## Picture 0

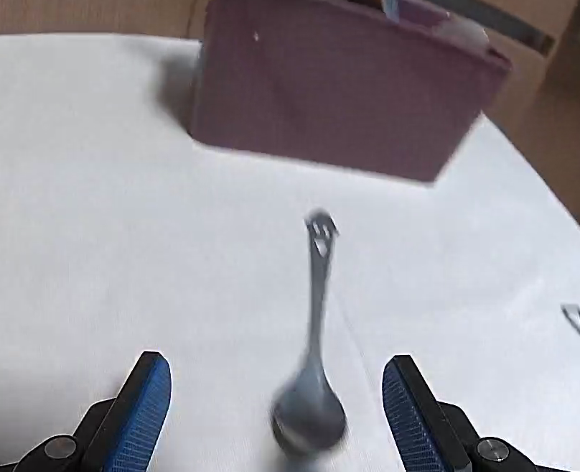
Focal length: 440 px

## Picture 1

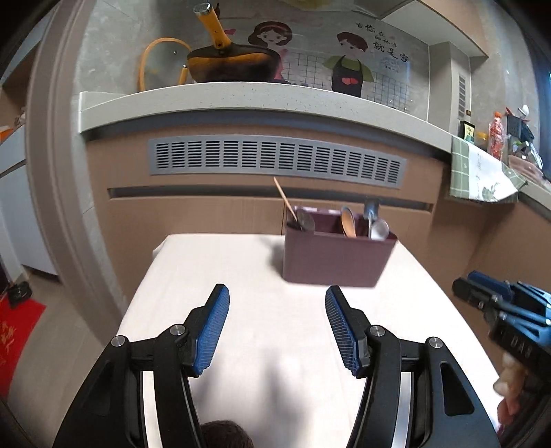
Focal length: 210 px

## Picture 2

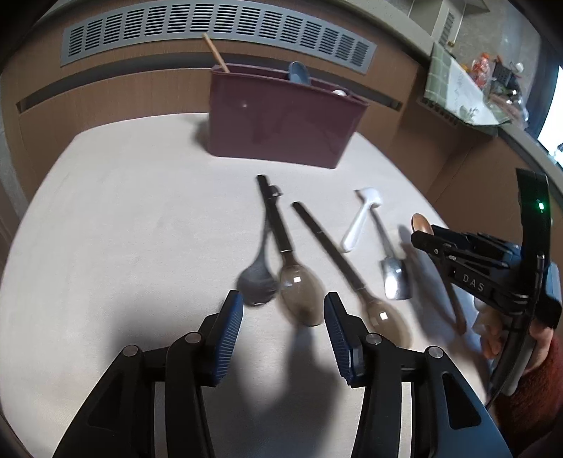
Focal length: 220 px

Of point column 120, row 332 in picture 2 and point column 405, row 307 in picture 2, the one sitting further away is point column 405, row 307 in picture 2.
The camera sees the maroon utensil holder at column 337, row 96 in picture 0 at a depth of 0.24 metres.
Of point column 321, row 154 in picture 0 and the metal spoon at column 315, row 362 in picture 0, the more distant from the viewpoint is point column 321, row 154 in picture 0.
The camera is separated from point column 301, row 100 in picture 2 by 0.21 metres.
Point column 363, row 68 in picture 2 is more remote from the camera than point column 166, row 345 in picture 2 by 0.24 metres.
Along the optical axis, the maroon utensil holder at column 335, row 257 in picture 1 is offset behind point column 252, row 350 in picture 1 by 0.08 metres.
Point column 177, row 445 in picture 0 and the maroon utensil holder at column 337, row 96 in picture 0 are 0.19 metres apart.
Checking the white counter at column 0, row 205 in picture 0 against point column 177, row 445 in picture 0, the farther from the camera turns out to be the white counter at column 0, row 205 in picture 0.
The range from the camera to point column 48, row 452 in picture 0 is 0.07 metres.
